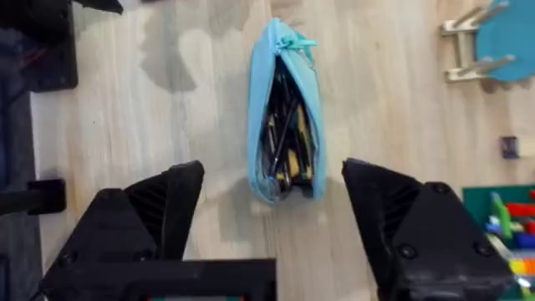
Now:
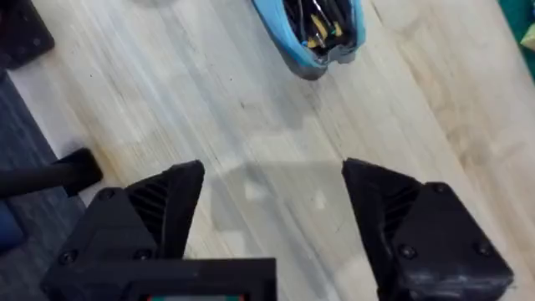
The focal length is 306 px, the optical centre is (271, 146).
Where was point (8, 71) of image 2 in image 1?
[31, 93]
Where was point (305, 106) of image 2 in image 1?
[258, 221]
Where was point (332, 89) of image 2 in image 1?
[287, 216]
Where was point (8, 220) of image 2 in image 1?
out of view
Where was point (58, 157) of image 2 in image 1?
[37, 178]
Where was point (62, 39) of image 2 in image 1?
[84, 84]
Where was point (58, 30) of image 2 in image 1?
[85, 75]
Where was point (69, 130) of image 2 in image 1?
[56, 159]
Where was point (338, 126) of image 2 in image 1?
[279, 250]
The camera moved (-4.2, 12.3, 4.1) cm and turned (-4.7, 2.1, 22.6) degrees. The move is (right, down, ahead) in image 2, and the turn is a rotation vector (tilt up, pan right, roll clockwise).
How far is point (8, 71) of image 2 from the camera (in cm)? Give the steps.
Same point in image 1: (31, 93)
Lens distortion: small
Corrected for the turn = (31, 93) rotated by (4.7, -2.1, -22.6) degrees = (4, 168)
Shift in y = 168 - 71 = 97 px
Pixels from centre = 168 - 146 = 22 px
Depth = (focal length * move down - pixels from centre * move ahead) / shift = (306 * 12.3 - 22 * 4.1) / 97 = (3763.8 - 90.2) / 97 = 3673.6 / 97 = 37.9 cm
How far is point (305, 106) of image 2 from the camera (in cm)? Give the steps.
Same point in image 1: (258, 221)
Lens distortion: small
Corrected for the turn = (258, 221) rotated by (4.7, -2.1, -22.6) degrees = (272, 197)
Shift in y = 197 - 106 = 91 px
Pixels from centre = 197 - 146 = 51 px
Depth = (focal length * move down - pixels from centre * move ahead) / shift = (306 * 12.3 - 51 * 4.1) / 91 = (3763.8 - 209.1) / 91 = 3554.7 / 91 = 39.1 cm
